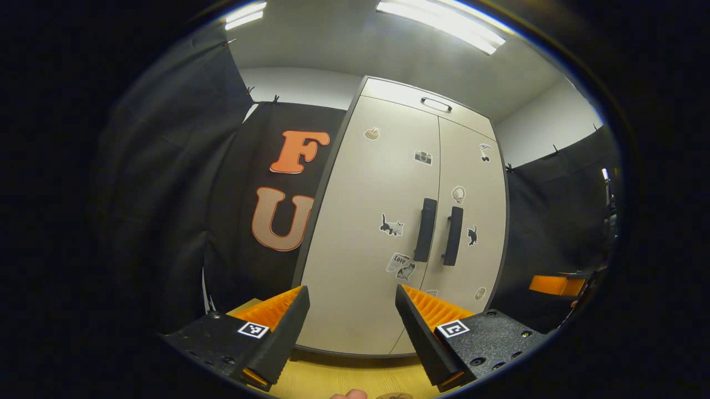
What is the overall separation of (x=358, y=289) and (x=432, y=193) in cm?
27.4

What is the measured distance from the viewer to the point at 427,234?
307mm

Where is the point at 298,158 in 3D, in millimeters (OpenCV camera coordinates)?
(-265, -241, 797)

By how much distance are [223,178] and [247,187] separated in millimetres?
133

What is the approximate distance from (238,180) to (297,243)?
0.444 meters

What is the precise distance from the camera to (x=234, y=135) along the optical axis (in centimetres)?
71.7

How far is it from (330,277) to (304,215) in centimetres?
50.2

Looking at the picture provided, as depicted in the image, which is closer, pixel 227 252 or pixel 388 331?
pixel 388 331

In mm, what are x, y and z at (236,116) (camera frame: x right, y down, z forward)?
(-649, -537, 705)

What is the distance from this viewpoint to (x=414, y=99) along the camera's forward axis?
46.4 cm

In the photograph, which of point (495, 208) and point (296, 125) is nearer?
point (495, 208)

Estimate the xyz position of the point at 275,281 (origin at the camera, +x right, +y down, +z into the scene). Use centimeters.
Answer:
(-38.1, 43.4, 72.1)

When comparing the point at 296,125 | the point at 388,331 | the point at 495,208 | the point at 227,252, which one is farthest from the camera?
the point at 296,125

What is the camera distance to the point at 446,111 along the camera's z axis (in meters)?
0.462

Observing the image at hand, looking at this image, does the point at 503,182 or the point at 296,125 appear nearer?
the point at 503,182

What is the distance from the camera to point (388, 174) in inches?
14.41

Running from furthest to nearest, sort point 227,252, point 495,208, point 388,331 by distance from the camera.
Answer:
point 227,252, point 495,208, point 388,331

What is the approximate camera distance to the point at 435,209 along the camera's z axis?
1.051 feet

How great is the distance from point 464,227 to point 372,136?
0.325 m

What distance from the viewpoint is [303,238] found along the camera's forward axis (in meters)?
0.319

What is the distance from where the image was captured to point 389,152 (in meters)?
0.383

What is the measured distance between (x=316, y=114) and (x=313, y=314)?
999mm

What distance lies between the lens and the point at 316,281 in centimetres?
29.9
